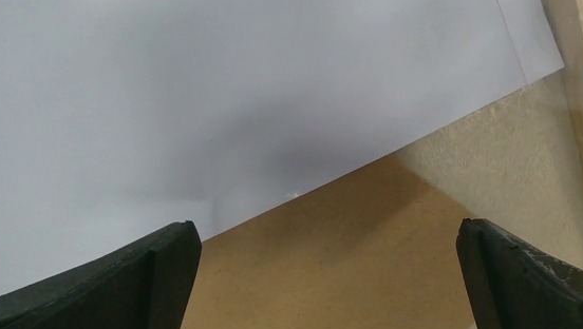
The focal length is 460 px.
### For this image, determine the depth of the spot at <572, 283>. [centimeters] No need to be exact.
Around 8 cm

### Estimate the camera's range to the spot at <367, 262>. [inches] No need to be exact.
Around 7 in

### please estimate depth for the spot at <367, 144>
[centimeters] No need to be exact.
Around 17 cm

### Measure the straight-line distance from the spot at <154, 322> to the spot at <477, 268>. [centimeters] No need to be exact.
Around 9 cm

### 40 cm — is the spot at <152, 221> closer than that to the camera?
Yes

